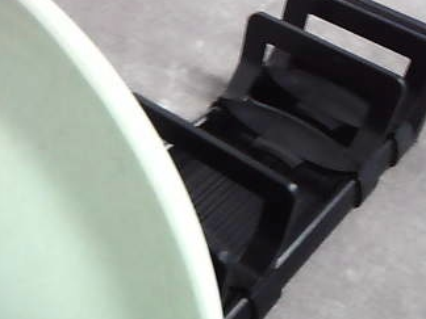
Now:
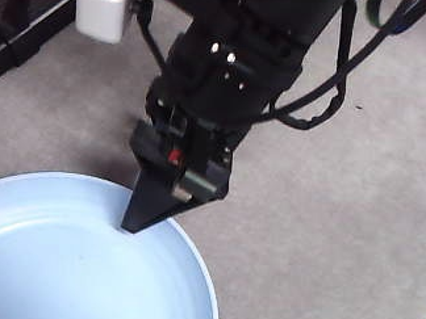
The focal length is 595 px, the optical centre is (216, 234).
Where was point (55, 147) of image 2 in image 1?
out of view
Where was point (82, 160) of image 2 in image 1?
out of view
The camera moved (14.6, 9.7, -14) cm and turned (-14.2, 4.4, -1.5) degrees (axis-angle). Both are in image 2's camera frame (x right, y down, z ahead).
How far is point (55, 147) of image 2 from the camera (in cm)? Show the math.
Match in image 1: out of view, so can't triangulate
Depth by eye ≈ 43.1 cm
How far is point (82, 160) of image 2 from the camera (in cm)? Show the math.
Match in image 1: out of view, so can't triangulate
Depth by eye ≈ 42.9 cm
